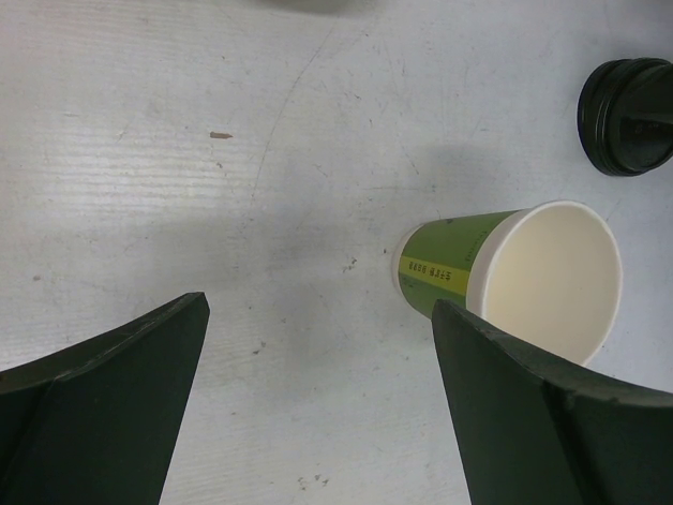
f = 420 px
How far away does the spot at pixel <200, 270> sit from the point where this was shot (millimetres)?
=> approx. 246 mm
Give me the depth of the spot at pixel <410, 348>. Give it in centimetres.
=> approx. 30.1 cm
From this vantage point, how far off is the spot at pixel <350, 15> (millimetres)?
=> approx. 263 mm
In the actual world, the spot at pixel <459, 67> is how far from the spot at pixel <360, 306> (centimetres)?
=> approx. 17.9 cm
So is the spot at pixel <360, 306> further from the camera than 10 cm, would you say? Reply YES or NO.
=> YES
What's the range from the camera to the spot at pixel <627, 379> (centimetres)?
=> approx. 38.6 cm
